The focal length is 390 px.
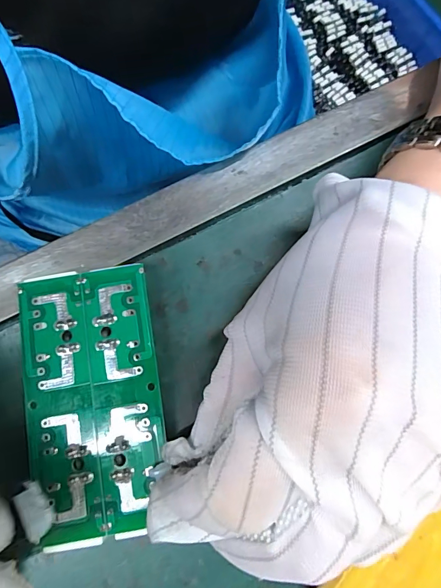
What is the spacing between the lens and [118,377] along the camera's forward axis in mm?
158

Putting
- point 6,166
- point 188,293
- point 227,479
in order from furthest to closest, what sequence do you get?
point 6,166 → point 188,293 → point 227,479

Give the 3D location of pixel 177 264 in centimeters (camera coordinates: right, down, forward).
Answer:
(-2.0, -1.4, 18.4)

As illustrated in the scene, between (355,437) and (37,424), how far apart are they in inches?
4.90

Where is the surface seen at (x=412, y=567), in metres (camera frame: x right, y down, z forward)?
(0.065, 0.093, 0.132)

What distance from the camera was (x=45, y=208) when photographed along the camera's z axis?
310 mm

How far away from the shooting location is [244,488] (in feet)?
0.316

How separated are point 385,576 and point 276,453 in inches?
3.36

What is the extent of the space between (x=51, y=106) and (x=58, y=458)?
0.148m

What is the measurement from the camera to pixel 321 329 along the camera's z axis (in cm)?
9.5

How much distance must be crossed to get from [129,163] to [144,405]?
0.143 m

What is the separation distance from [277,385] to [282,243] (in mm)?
102

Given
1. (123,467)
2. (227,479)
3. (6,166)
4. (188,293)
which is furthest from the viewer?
(6,166)

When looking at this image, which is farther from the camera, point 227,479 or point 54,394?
point 54,394

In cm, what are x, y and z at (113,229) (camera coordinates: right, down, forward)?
(-5.0, -3.0, 18.2)

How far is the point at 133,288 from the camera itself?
16.5 cm

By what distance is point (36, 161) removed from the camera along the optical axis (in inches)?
7.30

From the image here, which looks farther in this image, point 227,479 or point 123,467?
point 123,467

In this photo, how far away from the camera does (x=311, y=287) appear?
0.108 m

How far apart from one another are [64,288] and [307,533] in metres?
0.127

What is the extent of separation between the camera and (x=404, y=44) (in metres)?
0.955

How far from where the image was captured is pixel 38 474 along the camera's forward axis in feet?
0.490

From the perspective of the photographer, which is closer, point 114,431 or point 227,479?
point 227,479
